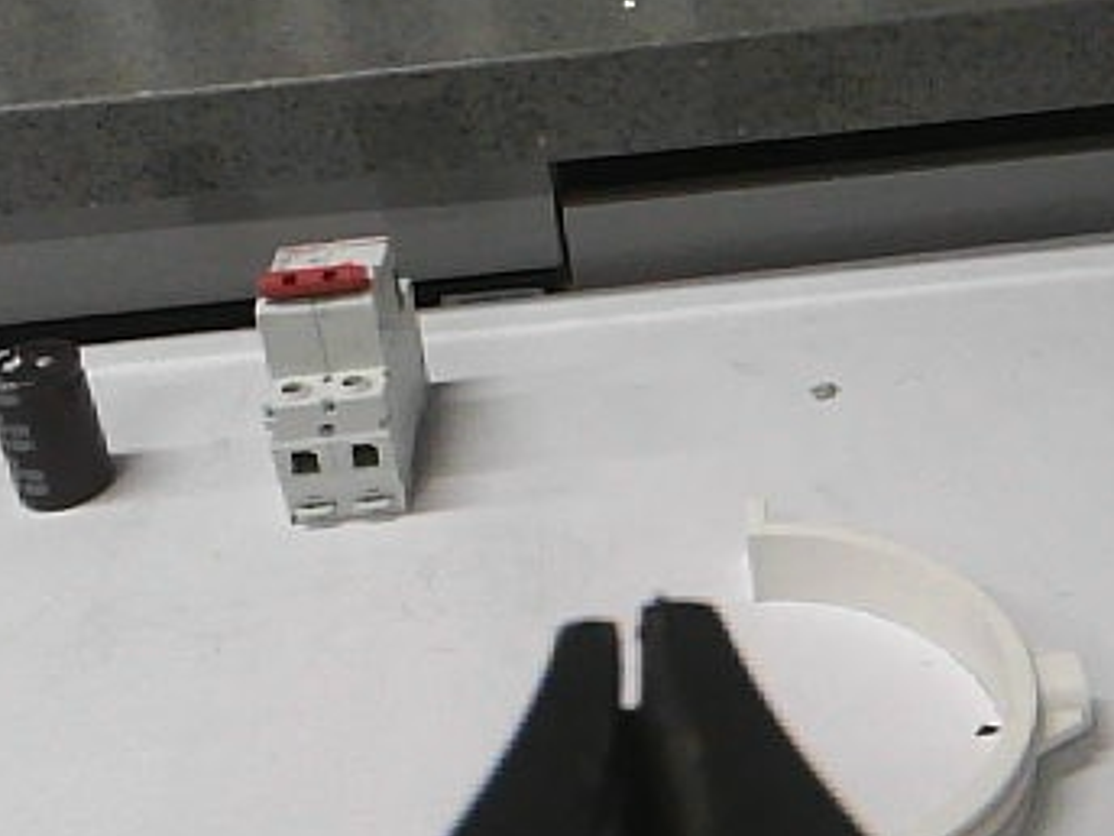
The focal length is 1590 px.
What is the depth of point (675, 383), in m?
0.531
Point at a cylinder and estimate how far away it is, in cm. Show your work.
Pixel: (34, 387)
Edges: (20, 344), (73, 504)
Apparent size = √((73 - 20)² + (504 - 344)²) = 169 px
Actual size ≈ 5.2 cm
Depth = focal length × actual size / apparent size = 1590 × 5.2 / 169 = 48.9 cm
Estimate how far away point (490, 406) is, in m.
0.531
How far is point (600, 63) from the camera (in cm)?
54.9
